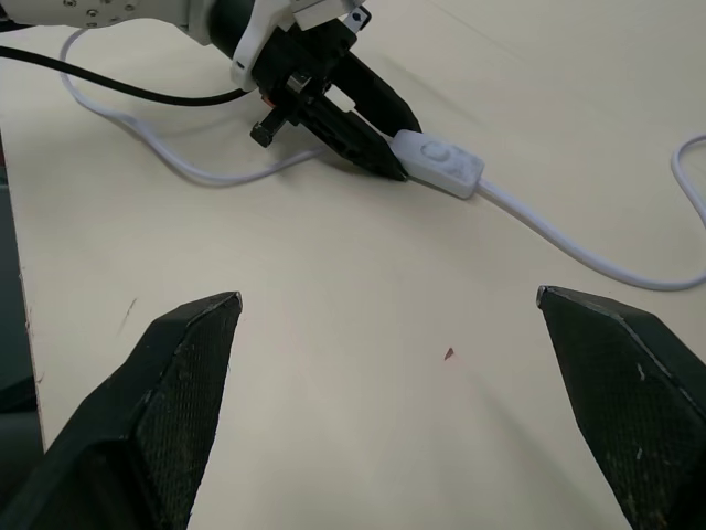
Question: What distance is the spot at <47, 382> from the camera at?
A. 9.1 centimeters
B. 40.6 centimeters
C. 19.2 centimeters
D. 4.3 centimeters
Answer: C

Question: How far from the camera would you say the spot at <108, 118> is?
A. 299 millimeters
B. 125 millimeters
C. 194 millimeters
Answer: A

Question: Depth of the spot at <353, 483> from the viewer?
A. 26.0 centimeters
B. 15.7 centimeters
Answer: B

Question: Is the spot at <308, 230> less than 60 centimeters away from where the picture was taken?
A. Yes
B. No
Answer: A

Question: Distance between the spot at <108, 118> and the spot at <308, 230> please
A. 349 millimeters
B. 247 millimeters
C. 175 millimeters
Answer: C

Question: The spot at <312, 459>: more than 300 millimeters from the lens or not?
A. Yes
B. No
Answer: B

